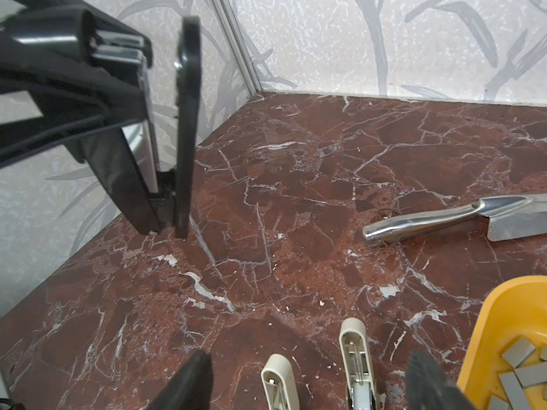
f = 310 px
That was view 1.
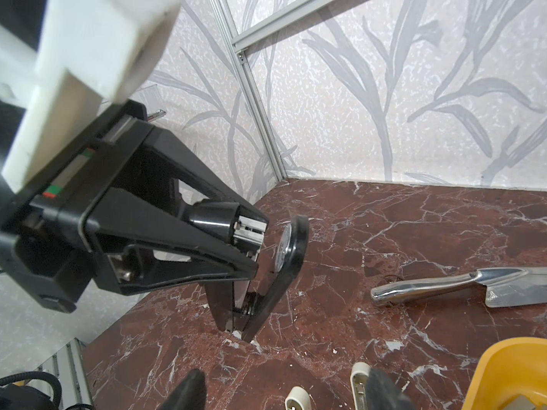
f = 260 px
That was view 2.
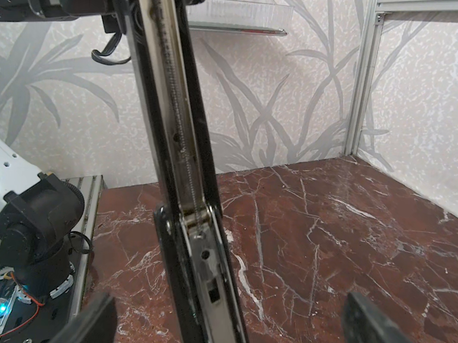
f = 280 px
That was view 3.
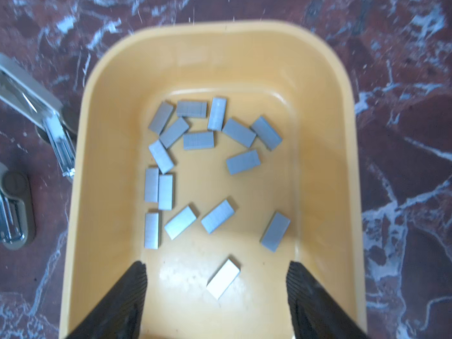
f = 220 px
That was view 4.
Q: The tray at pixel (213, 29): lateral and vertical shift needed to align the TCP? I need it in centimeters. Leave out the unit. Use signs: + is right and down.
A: [+0.2, -8.9]
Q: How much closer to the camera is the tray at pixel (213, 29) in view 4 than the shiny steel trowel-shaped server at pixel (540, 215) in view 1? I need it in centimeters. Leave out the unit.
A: 19.8
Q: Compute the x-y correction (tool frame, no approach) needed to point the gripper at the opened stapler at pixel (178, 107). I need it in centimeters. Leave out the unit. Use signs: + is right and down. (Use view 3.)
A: [-1.8, -4.7]
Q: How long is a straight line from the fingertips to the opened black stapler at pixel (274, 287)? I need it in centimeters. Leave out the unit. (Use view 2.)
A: 6.4
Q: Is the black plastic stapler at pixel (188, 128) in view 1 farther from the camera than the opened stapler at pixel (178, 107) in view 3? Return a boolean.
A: true
